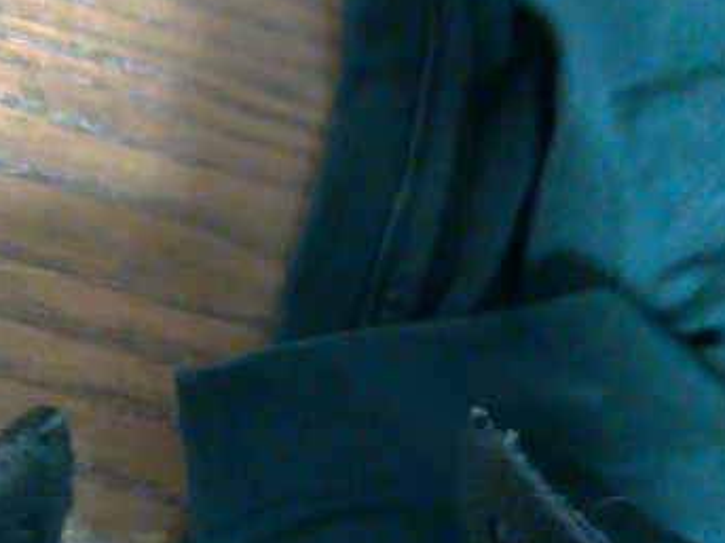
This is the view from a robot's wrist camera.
From the wrist camera view, how far is the bluer garment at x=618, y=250 from the fingertips?
a) 6.5 cm
b) 9.6 cm
c) 4.4 cm
d) 3.0 cm
a

